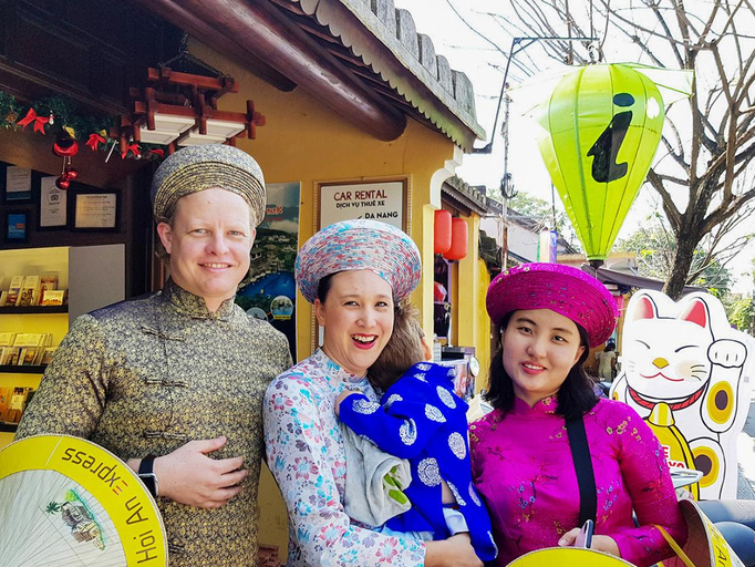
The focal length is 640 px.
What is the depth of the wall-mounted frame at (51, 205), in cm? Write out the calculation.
Opposite edges: (53, 176), (53, 227)
True size ≈ 36.1 cm
Size in the image = 227 - 176 = 51 px
Depth = focal length · true size / size in the image = 640 · 36.1 / 51 = 453.0 cm
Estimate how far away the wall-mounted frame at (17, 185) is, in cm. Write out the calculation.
Opposite edges: (18, 166), (18, 200)
True size ≈ 25.0 cm
Size in the image = 200 - 166 = 34 px
Depth = focal length · true size / size in the image = 640 · 25.0 / 34 = 470.6 cm
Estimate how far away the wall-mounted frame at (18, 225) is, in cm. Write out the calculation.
Opposite edges: (17, 211), (17, 242)
True size ≈ 22.9 cm
Size in the image = 242 - 211 = 31 px
Depth = focal length · true size / size in the image = 640 · 22.9 / 31 = 472.8 cm
